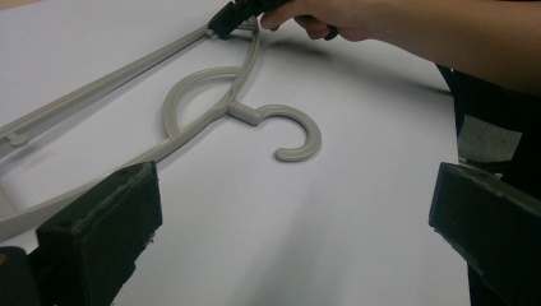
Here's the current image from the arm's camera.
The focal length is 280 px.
**Pick the farther one: the hook at (x=314, y=135) or the point at (x=320, y=103).**
The point at (x=320, y=103)

**Depth estimate for the point at (x=303, y=157), please. (in meters)**
Approximately 0.226 metres

**How far off is the point at (x=269, y=282) from whoever took this picture in meters?**
Approximately 0.158 metres

**How far is the hook at (x=314, y=135) to the point at (x=50, y=79) in meters?**
Approximately 0.241 metres

**Range to the point at (x=266, y=111) in meters?**
Approximately 0.251 metres

**Could you tell me how far apart the point at (x=303, y=157) and the point at (x=226, y=249) really are in meters?**
Approximately 0.096 metres

**Depth-wise, the point at (x=50, y=79) or the point at (x=226, y=249): which comes first?**
The point at (x=226, y=249)

